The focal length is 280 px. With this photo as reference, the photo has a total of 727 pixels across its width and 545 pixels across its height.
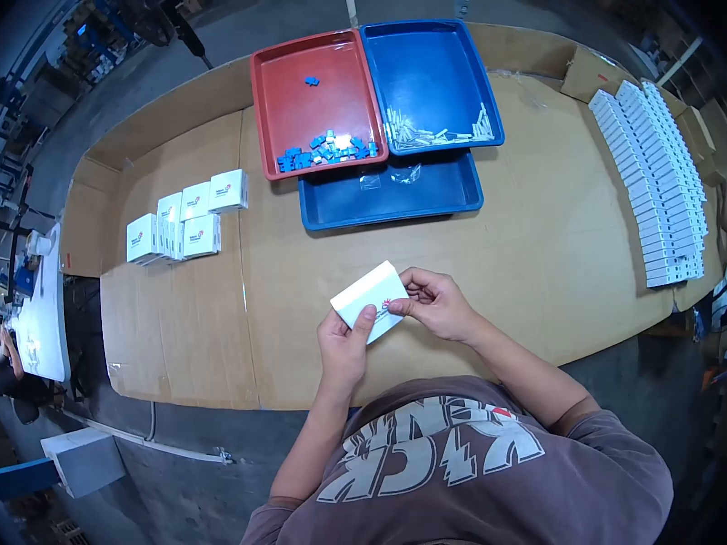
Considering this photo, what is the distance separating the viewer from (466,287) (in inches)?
20.23

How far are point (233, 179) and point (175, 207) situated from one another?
0.576 ft

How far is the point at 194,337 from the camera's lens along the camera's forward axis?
0.56m

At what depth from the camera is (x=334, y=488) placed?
0.765ft

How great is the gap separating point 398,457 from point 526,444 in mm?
140

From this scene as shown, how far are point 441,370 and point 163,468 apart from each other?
6.758ft

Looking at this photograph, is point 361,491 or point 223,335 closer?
point 361,491

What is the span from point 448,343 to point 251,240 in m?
0.46

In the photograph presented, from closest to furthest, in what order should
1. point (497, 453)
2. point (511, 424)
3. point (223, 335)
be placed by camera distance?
1. point (497, 453)
2. point (511, 424)
3. point (223, 335)

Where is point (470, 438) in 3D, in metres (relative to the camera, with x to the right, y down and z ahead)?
(0.120, 0.179, 0.251)

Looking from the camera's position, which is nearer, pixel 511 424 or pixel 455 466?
pixel 455 466

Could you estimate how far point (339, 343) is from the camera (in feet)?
1.15

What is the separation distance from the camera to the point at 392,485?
8.65 inches

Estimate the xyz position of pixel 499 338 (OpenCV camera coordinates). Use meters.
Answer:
(0.198, 0.094, 0.362)

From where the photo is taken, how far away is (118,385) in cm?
54.6

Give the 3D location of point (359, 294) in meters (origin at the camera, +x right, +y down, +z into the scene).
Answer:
(-0.005, 0.026, 0.333)

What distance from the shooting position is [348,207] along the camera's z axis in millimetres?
544

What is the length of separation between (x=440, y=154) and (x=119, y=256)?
917 mm

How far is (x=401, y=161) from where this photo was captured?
1.849 feet

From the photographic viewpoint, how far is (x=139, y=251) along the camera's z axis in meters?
0.44

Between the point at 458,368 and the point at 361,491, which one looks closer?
the point at 361,491

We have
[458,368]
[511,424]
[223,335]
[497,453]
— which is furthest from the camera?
[223,335]

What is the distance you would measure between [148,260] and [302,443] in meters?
0.47
